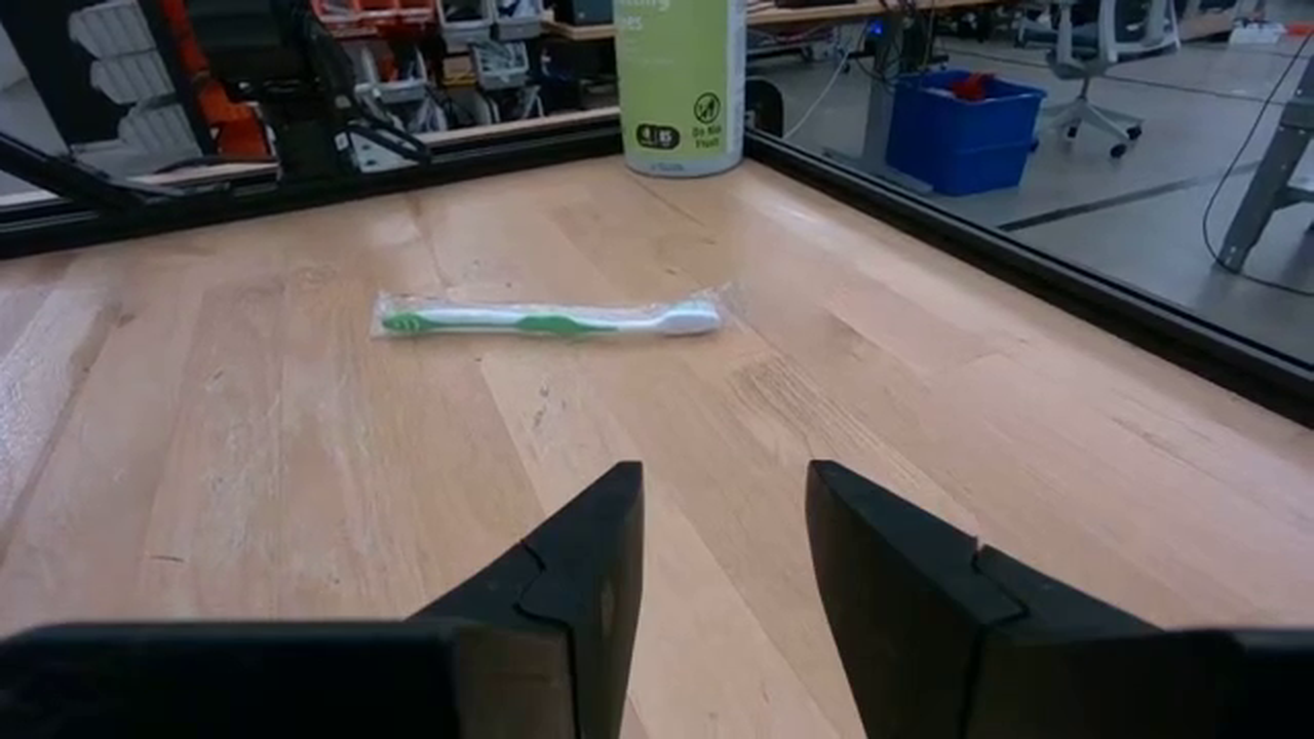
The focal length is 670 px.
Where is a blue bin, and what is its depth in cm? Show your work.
Position in the image: (959, 142)
Edges: (892, 117), (1030, 151)
Apparent size = sqrt((1030 - 892)^2 + (151 - 117)^2) = 142 px
True size: about 55.6 cm
Distance = focal length * true size / apparent size = 670 * 55.6 / 142 = 262.3 cm
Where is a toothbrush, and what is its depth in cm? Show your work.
Position in the image: (682, 319)
Edges: (382, 325), (719, 317)
Apparent size = sqrt((719 - 382)^2 + (325 - 317)^2) = 337 px
True size: about 18.7 cm
Distance = focal length * true size / apparent size = 670 * 18.7 / 337 = 37.2 cm
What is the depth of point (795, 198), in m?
0.518
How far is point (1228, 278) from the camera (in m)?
2.057
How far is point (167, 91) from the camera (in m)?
2.002
